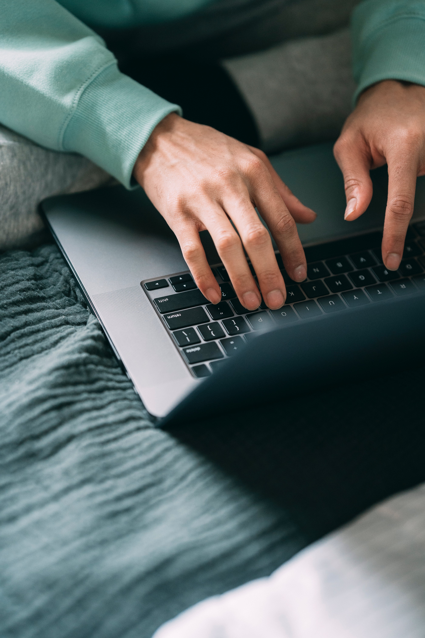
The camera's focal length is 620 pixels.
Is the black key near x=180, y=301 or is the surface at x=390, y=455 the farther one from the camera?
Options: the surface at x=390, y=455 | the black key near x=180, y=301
the black key near x=180, y=301
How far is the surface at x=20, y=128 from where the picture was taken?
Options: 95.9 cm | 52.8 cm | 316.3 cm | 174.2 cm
52.8 cm
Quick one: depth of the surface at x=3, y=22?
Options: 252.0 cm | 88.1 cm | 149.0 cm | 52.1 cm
52.1 cm
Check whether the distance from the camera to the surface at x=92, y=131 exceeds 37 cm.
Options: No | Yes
Yes
